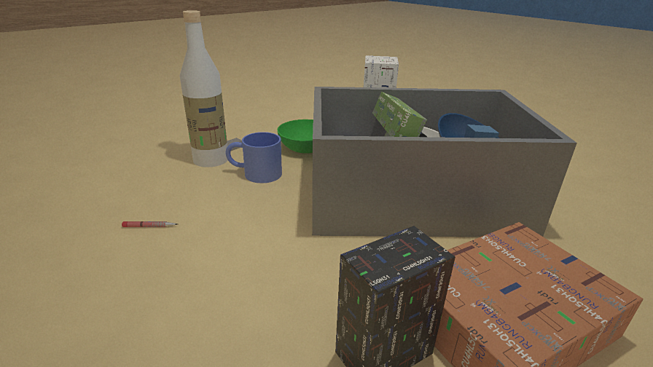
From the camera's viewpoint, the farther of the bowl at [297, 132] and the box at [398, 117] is the bowl.
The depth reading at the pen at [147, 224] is 65.5 cm.
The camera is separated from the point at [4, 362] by 44.0 cm.
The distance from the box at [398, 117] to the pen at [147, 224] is 43.7 cm.
